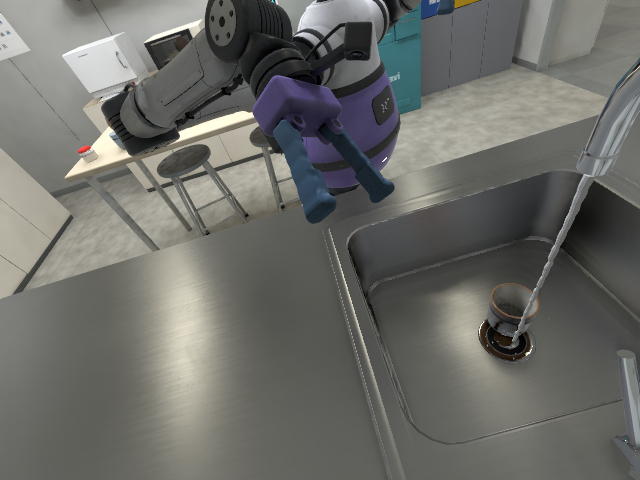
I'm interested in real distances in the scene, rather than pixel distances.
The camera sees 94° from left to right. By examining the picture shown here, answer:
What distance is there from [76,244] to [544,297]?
3.270 meters

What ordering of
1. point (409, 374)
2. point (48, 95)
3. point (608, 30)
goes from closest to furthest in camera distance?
point (409, 374), point (48, 95), point (608, 30)

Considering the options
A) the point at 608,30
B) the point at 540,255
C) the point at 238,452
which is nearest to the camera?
the point at 238,452

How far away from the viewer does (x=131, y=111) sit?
434 millimetres

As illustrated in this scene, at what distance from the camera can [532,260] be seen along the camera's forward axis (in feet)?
2.122

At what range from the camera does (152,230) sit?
8.129 feet

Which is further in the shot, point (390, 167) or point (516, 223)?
point (390, 167)

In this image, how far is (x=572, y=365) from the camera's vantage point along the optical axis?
497mm

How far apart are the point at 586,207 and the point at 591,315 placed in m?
0.201

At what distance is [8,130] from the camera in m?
2.929

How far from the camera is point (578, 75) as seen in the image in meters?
2.582

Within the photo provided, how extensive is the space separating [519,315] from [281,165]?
2422mm

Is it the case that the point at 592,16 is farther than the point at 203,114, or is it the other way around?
the point at 592,16

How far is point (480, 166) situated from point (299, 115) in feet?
1.695

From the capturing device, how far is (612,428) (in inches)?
11.97

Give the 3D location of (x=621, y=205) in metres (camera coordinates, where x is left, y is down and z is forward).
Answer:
(-0.508, -0.058, 0.504)

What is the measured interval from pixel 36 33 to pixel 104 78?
0.809 meters

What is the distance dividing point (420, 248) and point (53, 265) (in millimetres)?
3024

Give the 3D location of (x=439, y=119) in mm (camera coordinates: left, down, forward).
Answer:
(-1047, -1056, 2623)

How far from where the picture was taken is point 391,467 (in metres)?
0.323

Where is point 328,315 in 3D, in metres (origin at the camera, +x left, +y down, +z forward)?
(-0.014, 0.120, 0.476)

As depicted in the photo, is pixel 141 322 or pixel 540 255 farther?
pixel 540 255

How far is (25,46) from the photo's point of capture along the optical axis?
253.4cm
